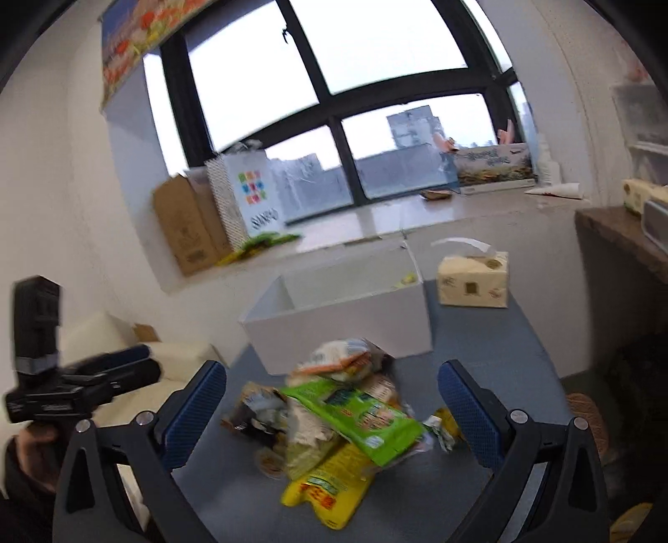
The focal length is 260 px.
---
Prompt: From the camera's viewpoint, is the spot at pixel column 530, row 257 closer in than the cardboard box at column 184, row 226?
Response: Yes.

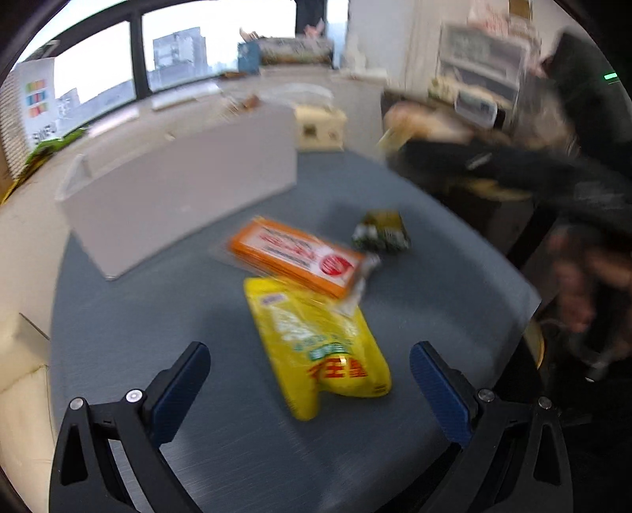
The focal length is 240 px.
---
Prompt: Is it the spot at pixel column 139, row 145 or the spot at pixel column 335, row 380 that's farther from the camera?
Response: The spot at pixel column 139, row 145.

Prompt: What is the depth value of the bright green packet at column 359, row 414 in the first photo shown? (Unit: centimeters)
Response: Roughly 24.0 cm.

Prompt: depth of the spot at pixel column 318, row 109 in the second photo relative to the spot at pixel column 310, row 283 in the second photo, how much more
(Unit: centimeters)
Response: Roughly 15.8 cm.

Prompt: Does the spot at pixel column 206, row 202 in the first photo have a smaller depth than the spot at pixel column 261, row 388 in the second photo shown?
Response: No.

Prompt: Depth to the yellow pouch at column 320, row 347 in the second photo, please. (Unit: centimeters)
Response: Roughly 15.6 cm.

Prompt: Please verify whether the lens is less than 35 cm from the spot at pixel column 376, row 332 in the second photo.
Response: Yes.

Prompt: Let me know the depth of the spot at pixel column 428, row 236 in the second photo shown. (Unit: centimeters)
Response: Roughly 27.5 cm.

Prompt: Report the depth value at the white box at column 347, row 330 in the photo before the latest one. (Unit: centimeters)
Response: Roughly 36.8 cm.

